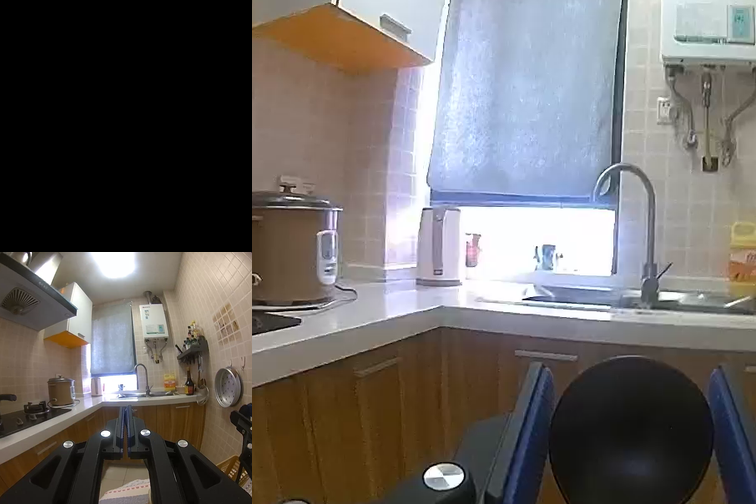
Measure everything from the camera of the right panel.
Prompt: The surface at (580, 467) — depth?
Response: 4 inches.

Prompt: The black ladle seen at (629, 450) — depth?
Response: 4 inches.

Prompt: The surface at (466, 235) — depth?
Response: 69 inches.

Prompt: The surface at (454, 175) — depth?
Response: 71 inches.

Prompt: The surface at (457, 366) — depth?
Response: 47 inches.

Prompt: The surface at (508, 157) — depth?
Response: 69 inches.

